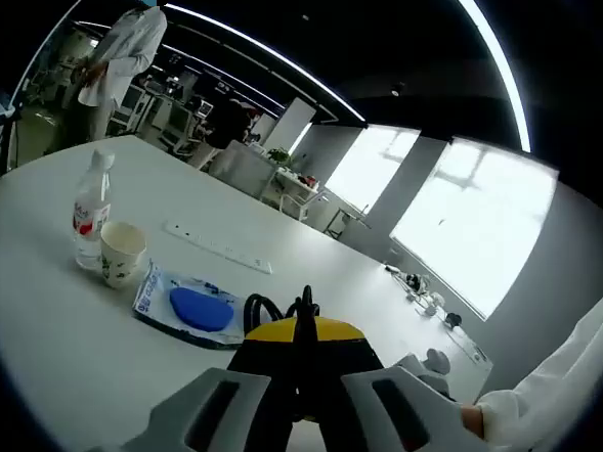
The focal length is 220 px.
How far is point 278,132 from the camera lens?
17.812 ft

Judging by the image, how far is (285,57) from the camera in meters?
3.15

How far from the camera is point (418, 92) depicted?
229.0 cm

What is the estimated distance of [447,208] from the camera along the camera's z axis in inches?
86.64

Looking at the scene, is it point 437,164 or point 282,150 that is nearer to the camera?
point 437,164

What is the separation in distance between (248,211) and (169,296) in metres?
0.61

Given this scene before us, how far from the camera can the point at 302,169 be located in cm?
579.1

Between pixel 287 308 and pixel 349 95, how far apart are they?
14.599 ft

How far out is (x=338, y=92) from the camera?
379.3cm

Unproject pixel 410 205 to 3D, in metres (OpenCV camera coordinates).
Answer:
(1.444, -0.276, 2.611)

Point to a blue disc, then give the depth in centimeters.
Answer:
(192, 306), 29.1 centimeters

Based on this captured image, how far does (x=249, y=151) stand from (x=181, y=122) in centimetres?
140.8

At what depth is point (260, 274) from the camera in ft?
1.71

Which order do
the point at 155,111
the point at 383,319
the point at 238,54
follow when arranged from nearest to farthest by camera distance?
the point at 383,319 < the point at 155,111 < the point at 238,54

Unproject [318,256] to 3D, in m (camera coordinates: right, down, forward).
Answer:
(0.072, 0.126, 0.895)

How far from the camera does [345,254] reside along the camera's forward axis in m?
1.17

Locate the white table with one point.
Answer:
[43, 317]

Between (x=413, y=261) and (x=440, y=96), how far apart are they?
7.241ft

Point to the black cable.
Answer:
[269, 306]

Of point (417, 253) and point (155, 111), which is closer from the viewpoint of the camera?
point (417, 253)
